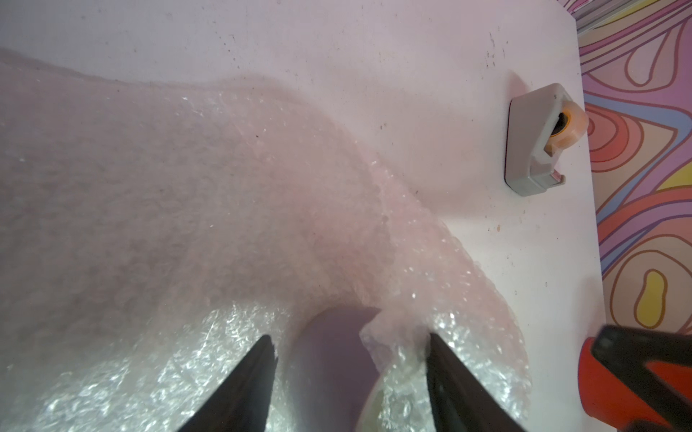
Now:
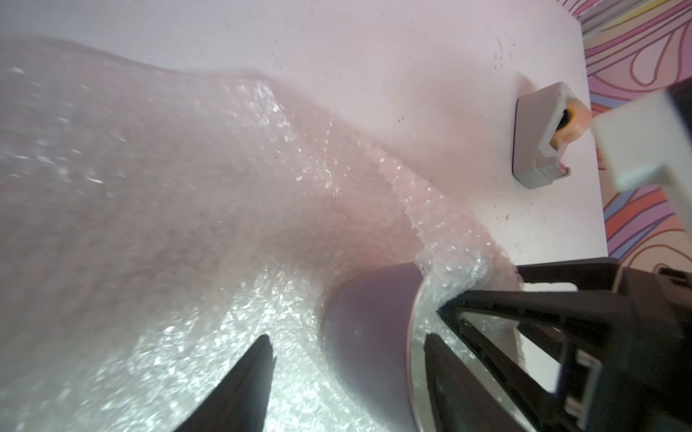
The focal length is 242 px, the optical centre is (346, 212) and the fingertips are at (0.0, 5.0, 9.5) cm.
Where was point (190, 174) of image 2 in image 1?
[120, 200]
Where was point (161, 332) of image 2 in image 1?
[76, 395]
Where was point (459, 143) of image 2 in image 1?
[448, 150]
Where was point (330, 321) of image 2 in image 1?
[294, 365]
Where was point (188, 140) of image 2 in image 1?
[118, 159]
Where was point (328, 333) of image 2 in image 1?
[292, 378]
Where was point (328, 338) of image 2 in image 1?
[290, 384]
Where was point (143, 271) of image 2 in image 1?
[51, 323]
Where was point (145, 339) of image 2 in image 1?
[53, 406]
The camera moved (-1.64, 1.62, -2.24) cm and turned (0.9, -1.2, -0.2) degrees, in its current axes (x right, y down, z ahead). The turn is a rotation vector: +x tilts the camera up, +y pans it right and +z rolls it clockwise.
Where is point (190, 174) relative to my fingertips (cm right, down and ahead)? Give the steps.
Same point in image 1: (120, 200)
Lens distortion: small
Corrected for the turn = (120, 200) rotated by (-0.9, 1.2, 0.2) degrees = (129, 203)
Parallax in x = 129 − 190 = -61 px
Pixels from centre = 129 − 346 = -217 px
Depth = (focal length × move right − pixels from centre × move ahead) / parallax = (242 × (-1.64) − (-217) × (-2.24)) / (-61) = (-396.88 − 486.08) / (-61) = -882.96 / (-61) = 14.5 cm
Right of the camera ≈ -9.3 cm
Down from the camera ≈ -2.1 cm
Offset = (right, down, depth) − fingertips = (-9.3, -2.1, 14.5) − (0.0, 5.0, 9.5) = (-9.3, -7.1, 5.0) cm
Would the fingertips close on that exact spot? no
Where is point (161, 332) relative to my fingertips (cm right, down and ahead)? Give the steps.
Same point in image 1: (76, 395)
Lens distortion: small
Corrected for the turn = (76, 395) rotated by (-0.9, 1.2, 0.2) degrees = (83, 396)
Parallax in x = 83 − 161 = -78 px
Pixels from centre = 83 − 346 = -263 px
Depth = (focal length × move right − pixels from centre × move ahead) / parallax = (242 × (-1.64) − (-263) × (-2.24)) / (-78) = (-396.88 − 589.12) / (-78) = -986 / (-78) = 12.6 cm
Right of the camera ≈ -9.6 cm
Down from the camera ≈ 5.9 cm
Offset = (right, down, depth) − fingertips = (-9.6, 5.9, 12.6) − (0.0, 5.0, 9.5) = (-9.6, 0.9, 3.1) cm
Would the fingertips close on that exact spot? no
